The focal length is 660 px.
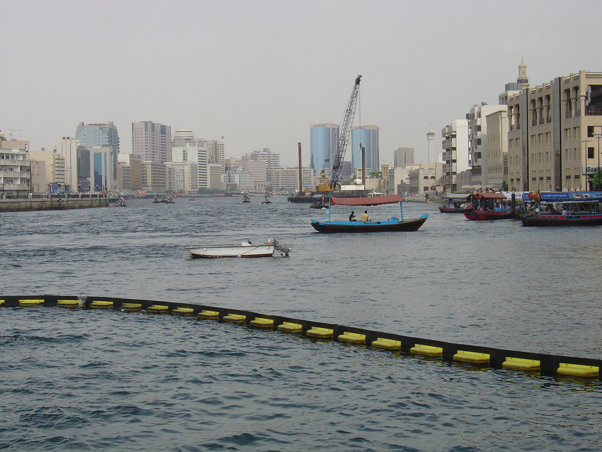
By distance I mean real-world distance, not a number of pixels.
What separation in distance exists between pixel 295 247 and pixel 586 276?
2787 cm

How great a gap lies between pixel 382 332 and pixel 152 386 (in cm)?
794

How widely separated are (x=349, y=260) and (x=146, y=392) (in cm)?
3116

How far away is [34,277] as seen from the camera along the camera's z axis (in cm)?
4153

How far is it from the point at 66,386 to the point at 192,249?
31.9 metres

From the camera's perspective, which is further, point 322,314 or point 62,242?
point 62,242

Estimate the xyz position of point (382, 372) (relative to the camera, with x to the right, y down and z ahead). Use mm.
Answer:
(2333, 4200, 18938)

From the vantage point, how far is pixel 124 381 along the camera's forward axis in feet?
61.5

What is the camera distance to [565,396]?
16.8 m

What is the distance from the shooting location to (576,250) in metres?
50.1

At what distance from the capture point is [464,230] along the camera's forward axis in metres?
77.2

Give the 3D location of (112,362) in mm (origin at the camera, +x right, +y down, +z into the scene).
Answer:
(-5899, 4281, 20719)

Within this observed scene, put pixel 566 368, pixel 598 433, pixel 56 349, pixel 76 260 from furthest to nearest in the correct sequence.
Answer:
pixel 76 260, pixel 56 349, pixel 566 368, pixel 598 433

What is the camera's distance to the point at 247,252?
49.5m

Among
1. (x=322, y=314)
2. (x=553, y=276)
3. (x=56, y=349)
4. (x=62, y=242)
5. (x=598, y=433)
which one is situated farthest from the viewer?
(x=62, y=242)

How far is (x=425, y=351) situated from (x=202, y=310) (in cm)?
1069

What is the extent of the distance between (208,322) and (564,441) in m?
15.4

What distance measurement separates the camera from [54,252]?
58844mm

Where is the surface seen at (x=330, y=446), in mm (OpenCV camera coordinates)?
(639, 4712, 14172)

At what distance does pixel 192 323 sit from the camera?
26.2 metres

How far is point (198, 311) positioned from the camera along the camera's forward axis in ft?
90.4

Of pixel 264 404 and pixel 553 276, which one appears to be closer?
pixel 264 404

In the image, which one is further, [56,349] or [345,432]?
[56,349]
